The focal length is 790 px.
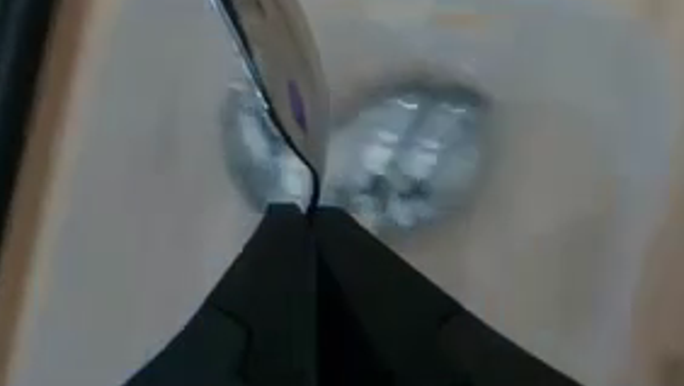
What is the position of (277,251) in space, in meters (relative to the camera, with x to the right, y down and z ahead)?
(-0.008, 0.006, 0.090)

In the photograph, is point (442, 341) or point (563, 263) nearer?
point (442, 341)

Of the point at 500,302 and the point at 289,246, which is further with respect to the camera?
the point at 500,302

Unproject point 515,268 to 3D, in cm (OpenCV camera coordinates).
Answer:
(5.0, 2.2, 24.5)

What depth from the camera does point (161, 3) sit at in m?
0.292

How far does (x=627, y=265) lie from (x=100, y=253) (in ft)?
0.589

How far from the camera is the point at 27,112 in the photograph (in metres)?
0.309

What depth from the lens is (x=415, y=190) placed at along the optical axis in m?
0.255

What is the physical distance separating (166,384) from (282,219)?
0.141 ft

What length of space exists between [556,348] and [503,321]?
0.053 ft

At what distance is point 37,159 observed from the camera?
30.5cm

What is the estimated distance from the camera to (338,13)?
0.269m

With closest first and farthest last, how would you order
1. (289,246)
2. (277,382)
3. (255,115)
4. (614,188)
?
(277,382) < (289,246) < (614,188) < (255,115)

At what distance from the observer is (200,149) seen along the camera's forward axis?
0.281 metres

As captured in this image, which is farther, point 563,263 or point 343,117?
point 343,117

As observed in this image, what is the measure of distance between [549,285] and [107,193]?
15.9cm

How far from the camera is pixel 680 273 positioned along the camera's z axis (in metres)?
0.231

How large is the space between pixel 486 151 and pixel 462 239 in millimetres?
28

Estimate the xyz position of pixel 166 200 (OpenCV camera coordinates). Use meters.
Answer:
(-0.065, 0.003, 0.284)

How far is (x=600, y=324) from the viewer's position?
23.7 cm

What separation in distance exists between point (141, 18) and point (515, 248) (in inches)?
6.36

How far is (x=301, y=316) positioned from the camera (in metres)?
0.074

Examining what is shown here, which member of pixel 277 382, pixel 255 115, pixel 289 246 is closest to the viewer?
pixel 277 382
